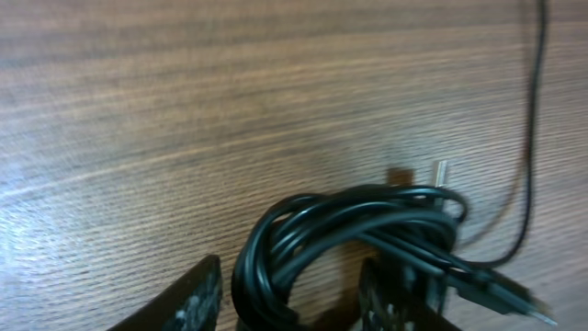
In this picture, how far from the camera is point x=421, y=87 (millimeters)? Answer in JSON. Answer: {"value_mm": 153}
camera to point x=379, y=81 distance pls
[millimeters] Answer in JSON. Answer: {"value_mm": 148}
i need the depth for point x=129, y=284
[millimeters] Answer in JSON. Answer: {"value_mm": 110}
